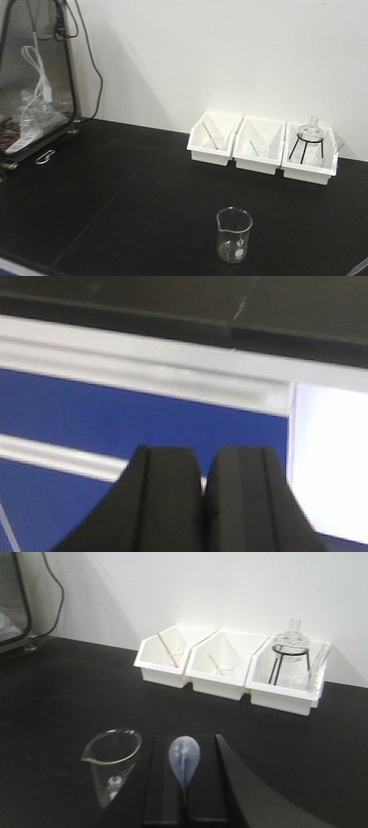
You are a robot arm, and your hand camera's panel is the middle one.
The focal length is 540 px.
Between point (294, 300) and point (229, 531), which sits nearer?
point (229, 531)

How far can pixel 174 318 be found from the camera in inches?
17.61

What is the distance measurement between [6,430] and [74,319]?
21.9 cm

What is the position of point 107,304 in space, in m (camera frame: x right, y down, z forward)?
(-0.068, -0.096, 0.472)

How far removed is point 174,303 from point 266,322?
8.7 centimetres

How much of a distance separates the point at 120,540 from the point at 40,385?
1.657 ft

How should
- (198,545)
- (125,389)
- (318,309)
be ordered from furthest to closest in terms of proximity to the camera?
(125,389), (318,309), (198,545)

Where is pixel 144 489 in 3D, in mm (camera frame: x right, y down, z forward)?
(-7, 14, 103)

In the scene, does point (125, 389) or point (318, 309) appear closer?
point (318, 309)

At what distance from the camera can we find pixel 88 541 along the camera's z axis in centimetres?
8.5

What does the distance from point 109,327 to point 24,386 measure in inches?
5.86

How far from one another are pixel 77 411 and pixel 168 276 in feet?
0.586

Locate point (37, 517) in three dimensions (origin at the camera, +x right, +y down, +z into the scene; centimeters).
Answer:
(-20.0, 14.0, 77.9)

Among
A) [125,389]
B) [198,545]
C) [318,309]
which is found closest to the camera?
[198,545]

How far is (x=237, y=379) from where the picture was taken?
18.18 inches

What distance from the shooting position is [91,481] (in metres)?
0.652

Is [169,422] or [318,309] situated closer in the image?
[318,309]

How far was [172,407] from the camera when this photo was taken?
1.695 ft

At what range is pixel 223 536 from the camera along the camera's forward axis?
3.58 inches

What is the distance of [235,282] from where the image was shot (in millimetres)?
473

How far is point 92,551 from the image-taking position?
0.272 feet

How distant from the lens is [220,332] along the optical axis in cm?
43.7

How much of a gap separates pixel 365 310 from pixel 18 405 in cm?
38.6
